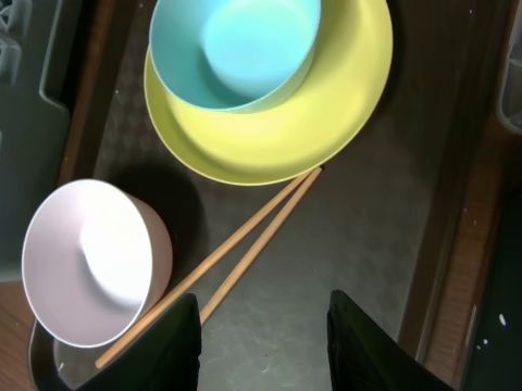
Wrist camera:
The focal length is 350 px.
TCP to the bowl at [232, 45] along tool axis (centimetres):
22.8
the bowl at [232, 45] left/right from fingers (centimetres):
left by 2.1
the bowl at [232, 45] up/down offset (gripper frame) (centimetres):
up by 6.3
